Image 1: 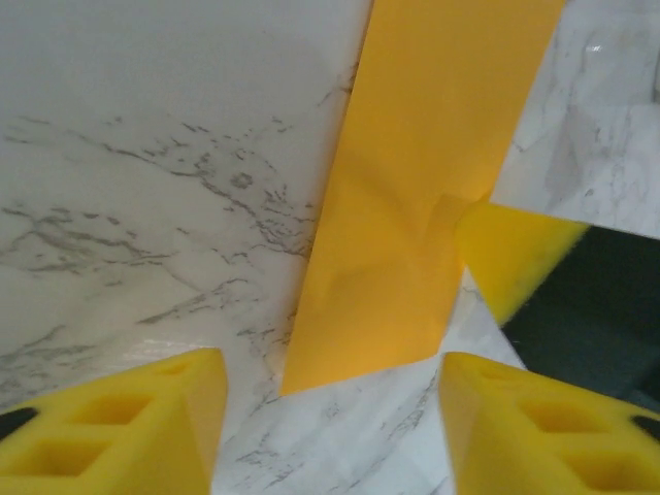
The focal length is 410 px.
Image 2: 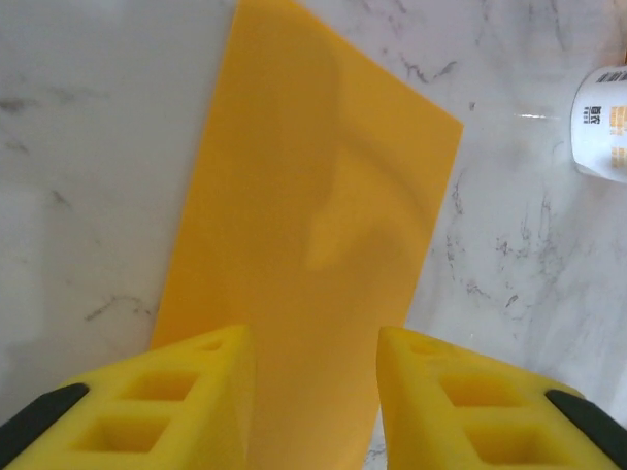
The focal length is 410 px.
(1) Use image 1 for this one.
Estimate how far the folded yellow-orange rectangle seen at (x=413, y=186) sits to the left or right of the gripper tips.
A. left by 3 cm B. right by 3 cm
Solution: B
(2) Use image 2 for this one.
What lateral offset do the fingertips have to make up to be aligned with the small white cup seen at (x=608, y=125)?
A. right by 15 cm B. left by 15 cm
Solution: A
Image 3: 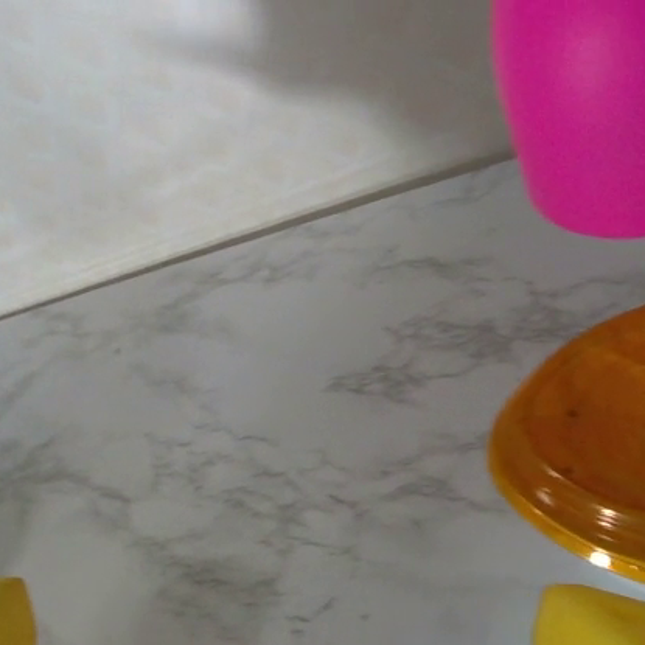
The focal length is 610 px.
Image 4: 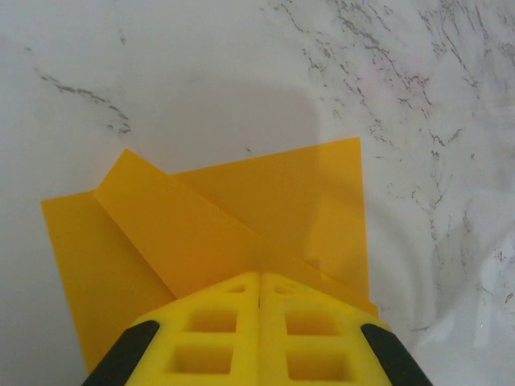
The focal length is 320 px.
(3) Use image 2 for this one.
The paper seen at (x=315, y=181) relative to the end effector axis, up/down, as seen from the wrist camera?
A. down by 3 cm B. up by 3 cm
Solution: B
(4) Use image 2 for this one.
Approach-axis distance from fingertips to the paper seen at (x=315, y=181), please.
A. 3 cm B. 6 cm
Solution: A
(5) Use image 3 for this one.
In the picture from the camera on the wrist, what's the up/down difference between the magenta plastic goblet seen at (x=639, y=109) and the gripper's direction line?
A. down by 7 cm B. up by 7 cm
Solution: B
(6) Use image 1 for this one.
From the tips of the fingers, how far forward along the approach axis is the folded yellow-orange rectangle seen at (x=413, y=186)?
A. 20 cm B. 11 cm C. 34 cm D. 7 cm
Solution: D
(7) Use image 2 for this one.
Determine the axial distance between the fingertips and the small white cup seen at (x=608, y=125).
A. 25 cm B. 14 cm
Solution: B
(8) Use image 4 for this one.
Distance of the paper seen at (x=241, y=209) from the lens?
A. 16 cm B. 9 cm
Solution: B
